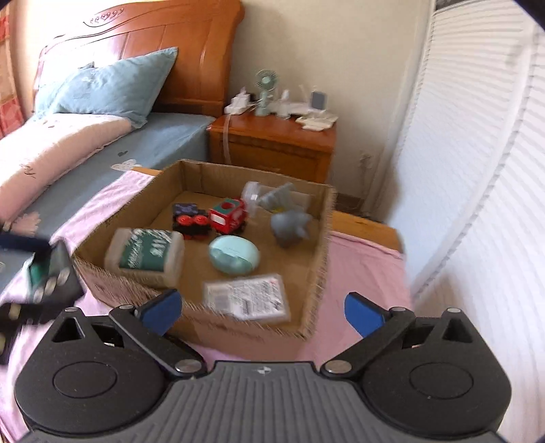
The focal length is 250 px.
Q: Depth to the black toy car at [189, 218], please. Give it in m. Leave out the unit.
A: 0.317
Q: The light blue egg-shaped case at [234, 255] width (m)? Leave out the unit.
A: 0.058
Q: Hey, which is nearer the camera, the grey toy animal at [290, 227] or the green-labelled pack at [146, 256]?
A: green-labelled pack
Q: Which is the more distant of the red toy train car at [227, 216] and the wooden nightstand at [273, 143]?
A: wooden nightstand
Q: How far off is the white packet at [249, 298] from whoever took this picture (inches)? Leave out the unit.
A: 10.1
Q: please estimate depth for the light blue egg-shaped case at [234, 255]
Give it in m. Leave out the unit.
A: 0.282
